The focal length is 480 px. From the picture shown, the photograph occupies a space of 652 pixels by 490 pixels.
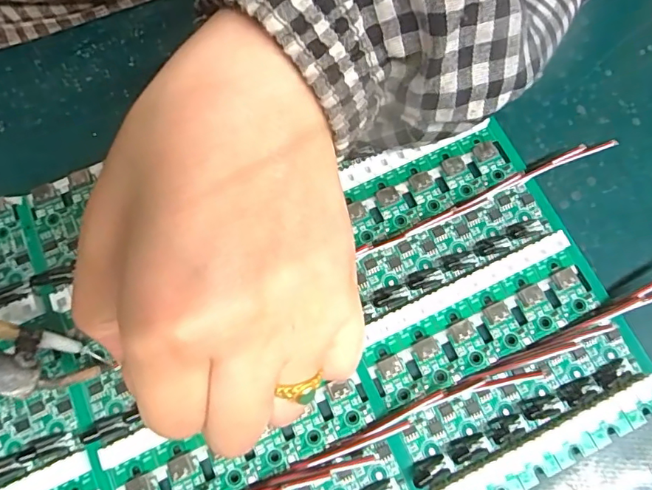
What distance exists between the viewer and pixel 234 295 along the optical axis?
12.7cm

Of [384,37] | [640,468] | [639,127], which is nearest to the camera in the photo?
[384,37]

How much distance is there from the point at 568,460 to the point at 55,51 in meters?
0.284

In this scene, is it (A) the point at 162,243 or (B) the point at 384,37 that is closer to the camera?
(A) the point at 162,243

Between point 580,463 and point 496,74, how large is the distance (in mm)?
144

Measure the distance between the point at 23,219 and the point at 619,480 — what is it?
0.259 metres

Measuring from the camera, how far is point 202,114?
13.1cm

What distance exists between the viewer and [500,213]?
20.3 cm

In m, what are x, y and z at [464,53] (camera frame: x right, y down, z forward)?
(0.044, -0.061, 0.152)

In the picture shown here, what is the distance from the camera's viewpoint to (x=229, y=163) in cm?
13.2

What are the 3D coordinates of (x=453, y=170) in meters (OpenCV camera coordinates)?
(0.056, -0.033, 0.208)

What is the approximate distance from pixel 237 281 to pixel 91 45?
17.3 cm

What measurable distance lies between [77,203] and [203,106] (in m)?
0.111

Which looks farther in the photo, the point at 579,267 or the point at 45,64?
the point at 45,64

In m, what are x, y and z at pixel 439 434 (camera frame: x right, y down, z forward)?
(0.043, 0.071, 0.180)

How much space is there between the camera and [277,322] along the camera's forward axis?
13.6 centimetres

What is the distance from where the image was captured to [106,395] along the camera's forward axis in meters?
0.188

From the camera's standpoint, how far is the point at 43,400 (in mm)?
186

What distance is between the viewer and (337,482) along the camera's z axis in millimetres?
177

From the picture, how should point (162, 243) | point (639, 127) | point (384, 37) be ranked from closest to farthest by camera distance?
point (162, 243)
point (384, 37)
point (639, 127)

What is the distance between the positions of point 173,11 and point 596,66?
0.206 metres

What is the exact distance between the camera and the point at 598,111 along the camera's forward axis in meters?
0.220
